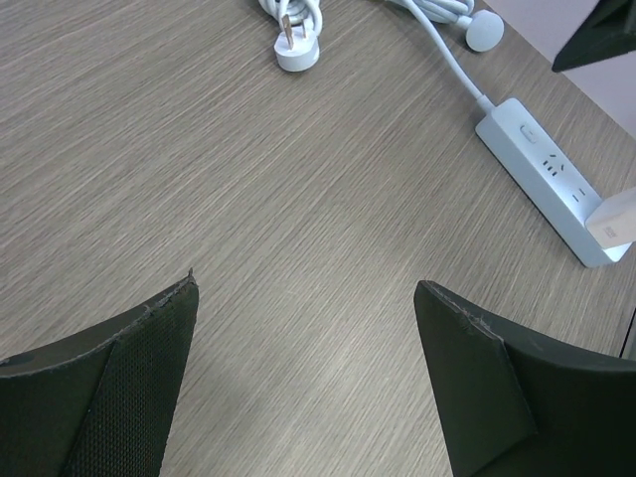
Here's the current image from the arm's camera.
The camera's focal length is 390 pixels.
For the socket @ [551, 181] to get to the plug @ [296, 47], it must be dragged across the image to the left.
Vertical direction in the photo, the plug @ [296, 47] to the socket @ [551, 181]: down.
